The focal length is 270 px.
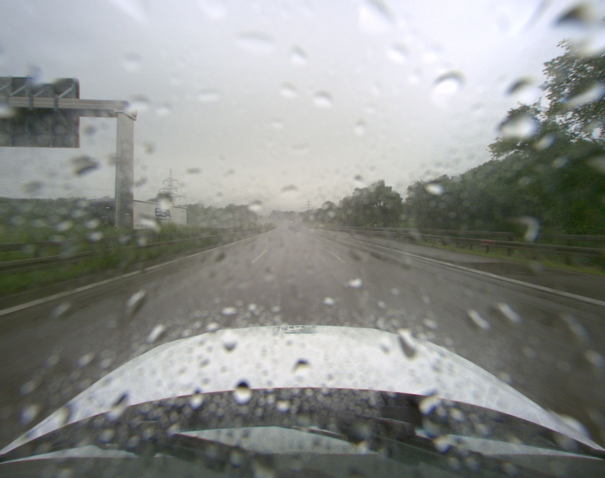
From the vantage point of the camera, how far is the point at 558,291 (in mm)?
6414

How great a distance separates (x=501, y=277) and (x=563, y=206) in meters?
21.0

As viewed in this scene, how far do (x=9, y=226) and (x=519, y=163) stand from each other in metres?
35.1

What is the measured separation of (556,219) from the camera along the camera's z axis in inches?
912

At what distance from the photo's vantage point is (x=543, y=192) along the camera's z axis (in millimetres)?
22840

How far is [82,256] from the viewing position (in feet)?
27.7

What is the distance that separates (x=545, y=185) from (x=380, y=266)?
22.2 meters

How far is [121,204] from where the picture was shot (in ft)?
43.3

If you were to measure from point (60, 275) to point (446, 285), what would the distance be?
1026 centimetres

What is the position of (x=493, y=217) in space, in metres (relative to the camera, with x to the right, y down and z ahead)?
(48.94, -5.70, 71.83)

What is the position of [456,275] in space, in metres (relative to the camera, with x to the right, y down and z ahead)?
(4.53, 1.05, 8.33)

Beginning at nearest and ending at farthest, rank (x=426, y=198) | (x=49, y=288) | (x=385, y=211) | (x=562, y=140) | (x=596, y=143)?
1. (x=49, y=288)
2. (x=596, y=143)
3. (x=562, y=140)
4. (x=385, y=211)
5. (x=426, y=198)

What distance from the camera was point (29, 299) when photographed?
20.4 ft

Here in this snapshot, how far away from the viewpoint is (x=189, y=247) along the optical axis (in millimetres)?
16321

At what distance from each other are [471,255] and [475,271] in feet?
18.6

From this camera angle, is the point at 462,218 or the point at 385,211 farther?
the point at 462,218

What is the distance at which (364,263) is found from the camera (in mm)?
10804

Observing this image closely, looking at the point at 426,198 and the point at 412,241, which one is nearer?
the point at 412,241

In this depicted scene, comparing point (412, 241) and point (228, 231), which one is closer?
point (412, 241)

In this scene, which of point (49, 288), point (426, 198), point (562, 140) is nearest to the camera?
point (49, 288)

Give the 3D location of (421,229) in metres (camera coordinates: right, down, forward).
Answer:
(9.11, -0.81, 21.32)

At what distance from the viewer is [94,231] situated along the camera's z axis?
396 inches

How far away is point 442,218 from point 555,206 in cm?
3724
